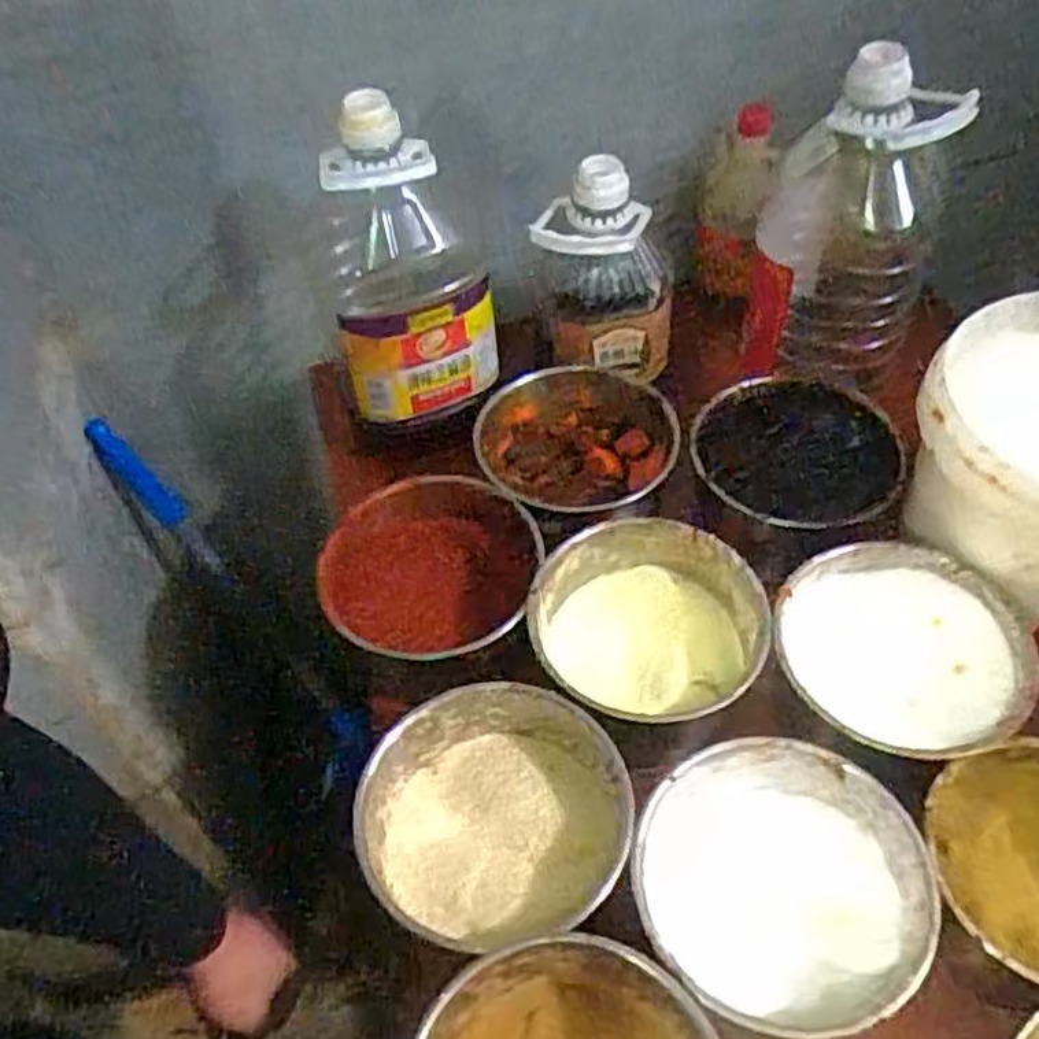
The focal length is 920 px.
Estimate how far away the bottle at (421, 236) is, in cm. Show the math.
Edge pixels: (369, 87), (436, 421)
Actual size ~ 29.8 cm
Size in the image = sqrt((436 - 369)**2 + (421 - 87)**2) = 341 px
Depth = focal length * actual size / size in the image = 920 * 29.8 / 341 = 80.4 cm
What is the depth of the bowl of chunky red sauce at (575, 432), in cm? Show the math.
Edge pixels: (472, 439), (680, 439)
Actual size ~ 18.4 cm
Size in the image = 680 - 472 = 208 px
Depth = focal length * actual size / size in the image = 920 * 18.4 / 208 = 81.4 cm
